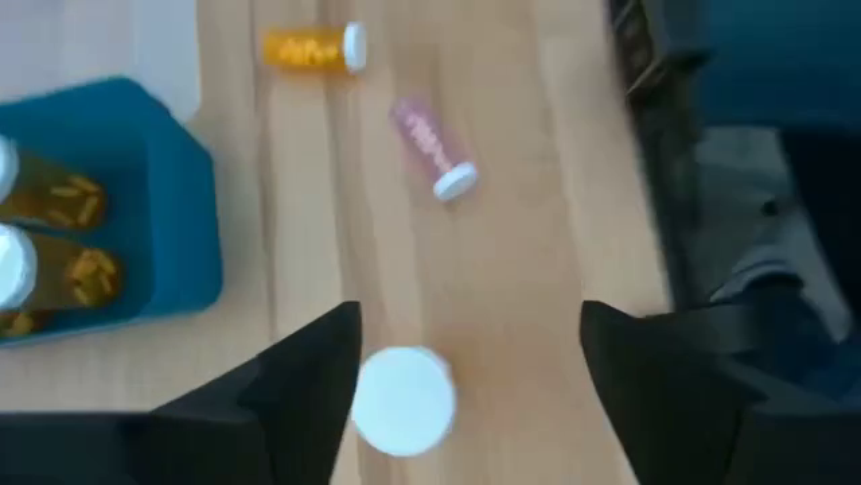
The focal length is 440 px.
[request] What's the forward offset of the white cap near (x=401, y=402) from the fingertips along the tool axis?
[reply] Approx. 55 mm.
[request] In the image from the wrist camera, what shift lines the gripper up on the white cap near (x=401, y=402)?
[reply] 24 mm left, 70 mm down.
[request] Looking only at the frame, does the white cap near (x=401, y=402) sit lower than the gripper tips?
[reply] Yes.
